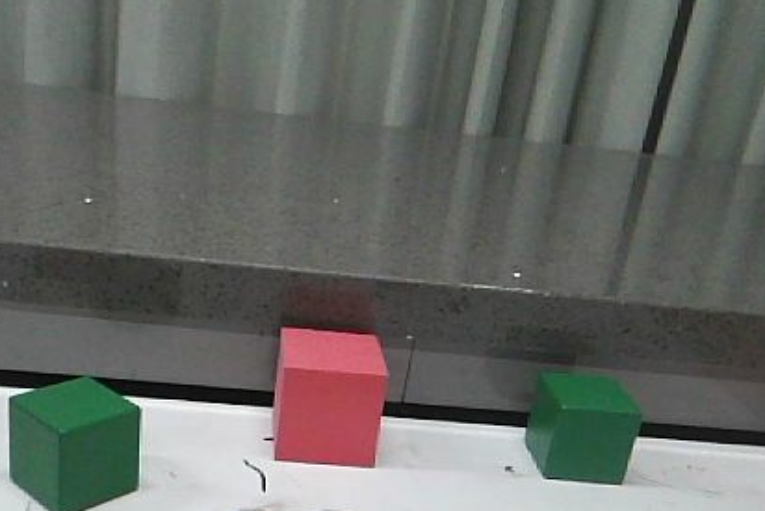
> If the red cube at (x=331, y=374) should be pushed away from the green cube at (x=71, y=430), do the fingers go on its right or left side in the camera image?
left
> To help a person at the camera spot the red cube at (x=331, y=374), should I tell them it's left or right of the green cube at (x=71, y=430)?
right
